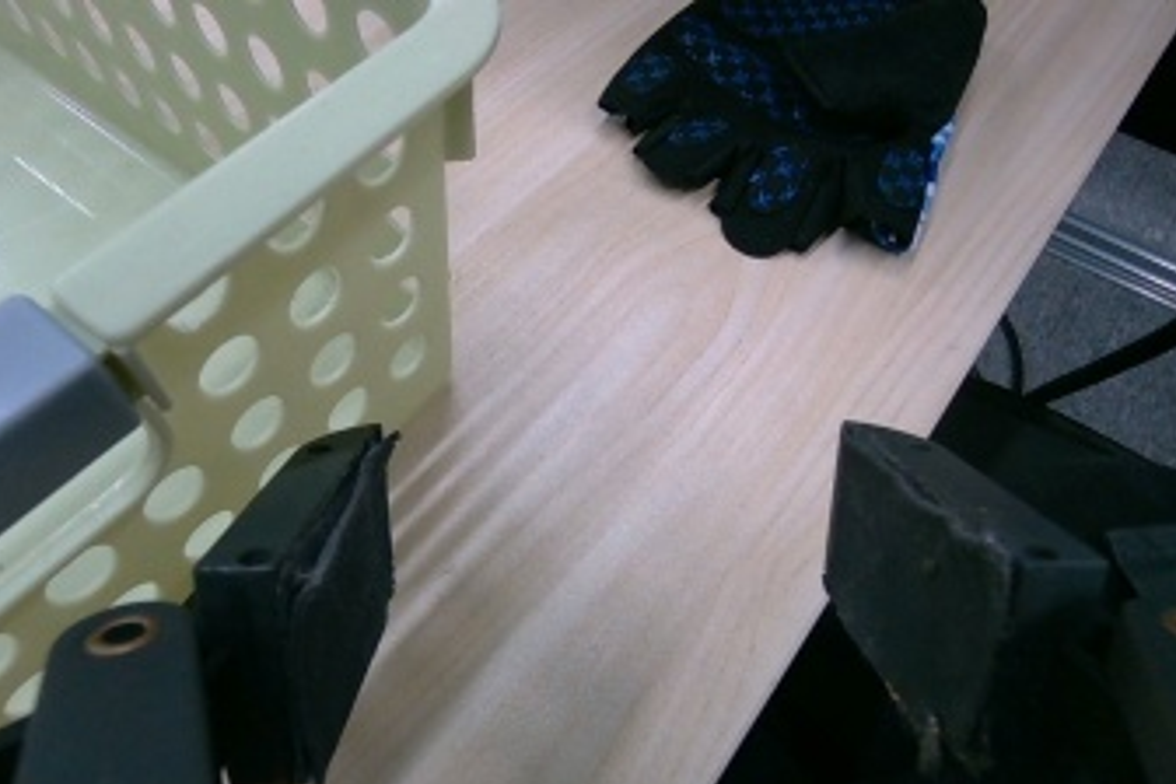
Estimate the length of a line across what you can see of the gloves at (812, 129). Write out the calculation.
Actual size ≈ 8.3 cm
Edge pixels: (628, 129), (950, 129)
Apparent size = 950 - 628 = 322 px
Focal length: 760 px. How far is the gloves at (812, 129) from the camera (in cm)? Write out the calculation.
Distance from the camera = focal length · actual size / apparent size = 760 · 8.3 / 322 = 19.6 cm
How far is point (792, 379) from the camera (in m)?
0.165
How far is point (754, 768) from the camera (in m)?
0.242
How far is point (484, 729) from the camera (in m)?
0.124
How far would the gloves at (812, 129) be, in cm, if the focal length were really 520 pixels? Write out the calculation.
Distance from the camera = focal length · actual size / apparent size = 520 · 8.3 / 322 = 13.4 cm
